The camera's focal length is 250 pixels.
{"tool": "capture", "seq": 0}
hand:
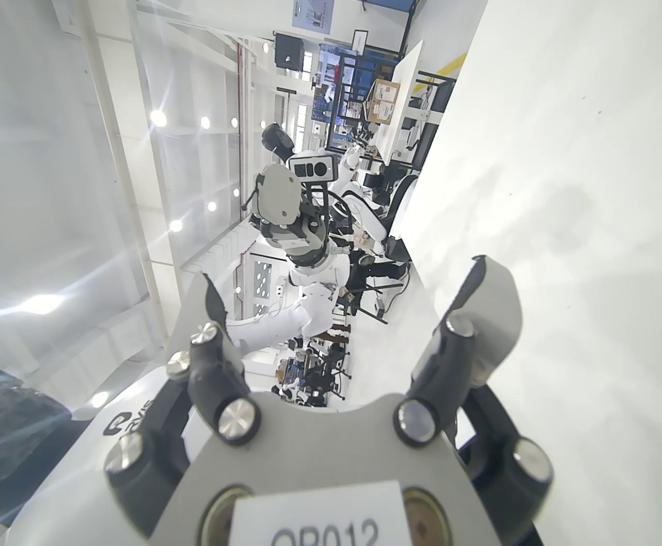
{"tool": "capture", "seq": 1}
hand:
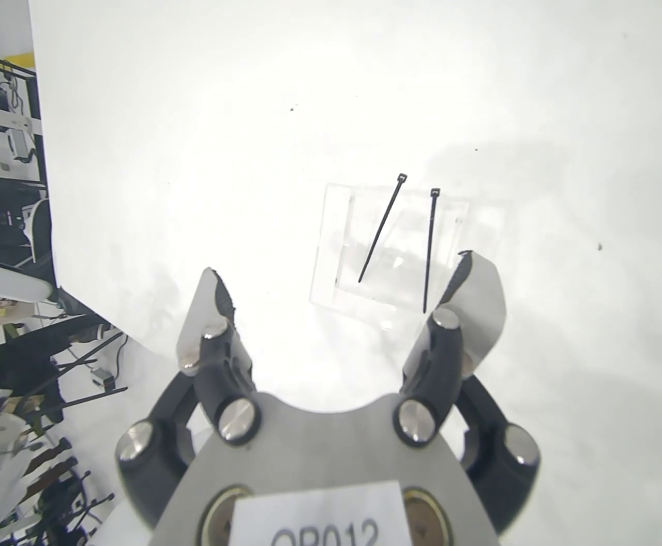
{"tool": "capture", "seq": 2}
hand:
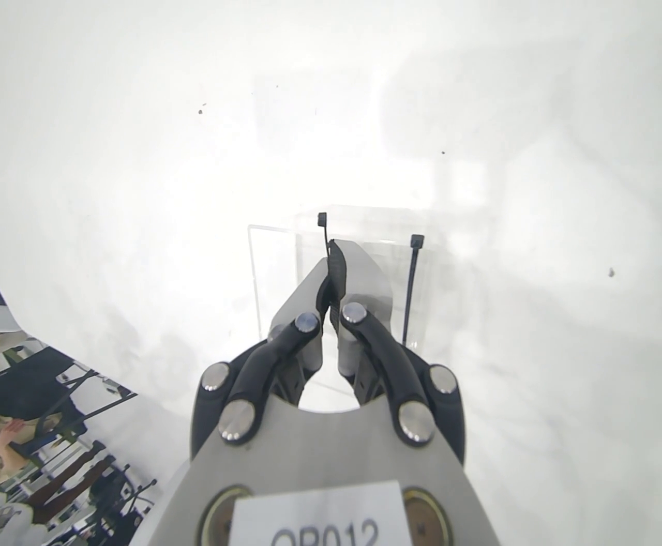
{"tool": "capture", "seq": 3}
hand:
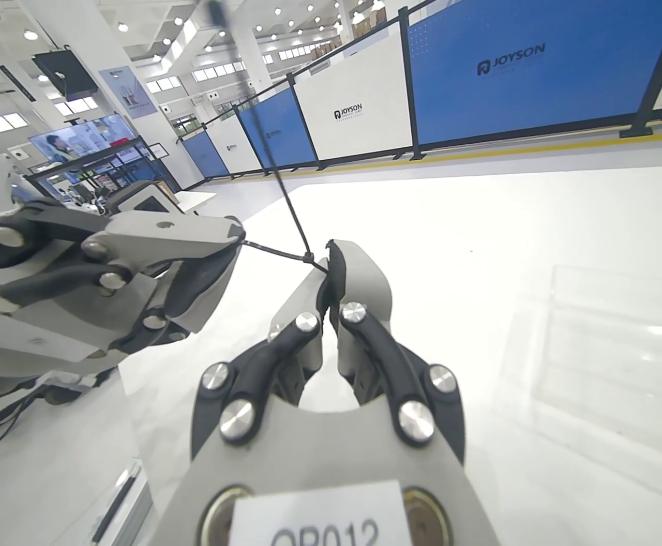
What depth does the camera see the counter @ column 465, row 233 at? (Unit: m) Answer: 0.31 metres
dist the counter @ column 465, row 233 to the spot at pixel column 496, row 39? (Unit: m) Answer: 2.10 metres
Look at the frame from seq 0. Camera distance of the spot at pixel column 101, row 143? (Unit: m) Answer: 3.22 metres
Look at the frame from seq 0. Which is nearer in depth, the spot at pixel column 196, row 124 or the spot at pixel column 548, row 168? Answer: the spot at pixel column 548, row 168
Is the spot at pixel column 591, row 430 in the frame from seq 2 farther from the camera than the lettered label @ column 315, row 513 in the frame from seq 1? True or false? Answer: true
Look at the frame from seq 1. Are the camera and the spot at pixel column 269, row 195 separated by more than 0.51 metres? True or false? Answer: false
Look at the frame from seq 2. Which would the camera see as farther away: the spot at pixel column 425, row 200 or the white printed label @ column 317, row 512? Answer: the spot at pixel column 425, row 200
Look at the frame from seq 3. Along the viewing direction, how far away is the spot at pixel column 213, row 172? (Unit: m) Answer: 4.69 metres
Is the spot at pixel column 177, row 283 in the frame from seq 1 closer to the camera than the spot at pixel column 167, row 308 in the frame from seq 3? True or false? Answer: false
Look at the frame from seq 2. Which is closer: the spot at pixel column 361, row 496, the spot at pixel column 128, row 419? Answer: the spot at pixel column 361, row 496
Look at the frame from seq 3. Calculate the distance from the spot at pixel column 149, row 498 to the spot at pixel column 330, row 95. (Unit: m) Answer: 3.09 metres
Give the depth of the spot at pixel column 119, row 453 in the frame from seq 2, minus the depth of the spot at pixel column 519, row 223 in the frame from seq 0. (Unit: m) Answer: 2.93 metres
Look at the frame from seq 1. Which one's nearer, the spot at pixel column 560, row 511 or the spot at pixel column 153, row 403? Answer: the spot at pixel column 560, row 511
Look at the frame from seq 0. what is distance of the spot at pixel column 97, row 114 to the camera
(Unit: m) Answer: 3.09 metres
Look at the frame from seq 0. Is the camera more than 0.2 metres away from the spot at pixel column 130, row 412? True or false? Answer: true
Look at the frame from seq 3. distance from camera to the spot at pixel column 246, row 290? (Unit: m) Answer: 0.36 metres
